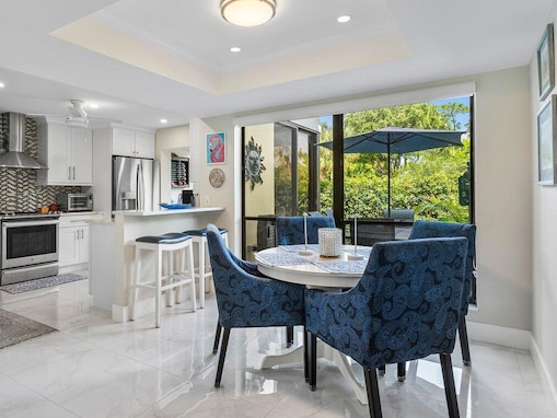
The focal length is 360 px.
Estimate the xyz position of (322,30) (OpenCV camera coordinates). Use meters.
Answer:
(0.33, -1.39, 2.79)

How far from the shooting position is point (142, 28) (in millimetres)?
2667

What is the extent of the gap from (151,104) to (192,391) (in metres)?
3.04

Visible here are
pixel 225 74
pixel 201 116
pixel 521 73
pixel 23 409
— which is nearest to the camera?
pixel 23 409

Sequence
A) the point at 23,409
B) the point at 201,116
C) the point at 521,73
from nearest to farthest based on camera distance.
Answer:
the point at 23,409 → the point at 521,73 → the point at 201,116

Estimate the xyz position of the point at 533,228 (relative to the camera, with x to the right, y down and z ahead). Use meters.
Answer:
(1.93, 0.14, 2.91)

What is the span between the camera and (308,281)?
2055mm

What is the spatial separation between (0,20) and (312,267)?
231cm

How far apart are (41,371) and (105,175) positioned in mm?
3836

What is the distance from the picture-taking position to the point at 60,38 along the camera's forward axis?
2.20m

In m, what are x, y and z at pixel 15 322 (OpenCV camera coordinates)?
(-2.45, 1.06, 3.20)

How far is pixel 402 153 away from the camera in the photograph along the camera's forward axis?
3.80m

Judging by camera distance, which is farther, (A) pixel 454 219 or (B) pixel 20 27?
(A) pixel 454 219

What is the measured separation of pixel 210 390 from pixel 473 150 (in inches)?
112

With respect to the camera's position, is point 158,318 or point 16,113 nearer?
point 158,318

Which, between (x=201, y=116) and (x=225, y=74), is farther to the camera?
(x=201, y=116)

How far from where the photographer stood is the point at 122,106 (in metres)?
4.44

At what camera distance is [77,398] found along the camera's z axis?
206 cm

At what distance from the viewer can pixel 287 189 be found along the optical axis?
4690mm

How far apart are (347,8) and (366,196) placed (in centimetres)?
199

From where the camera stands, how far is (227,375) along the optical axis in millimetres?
2395

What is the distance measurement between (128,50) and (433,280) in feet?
8.54

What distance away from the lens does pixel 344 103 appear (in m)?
3.68
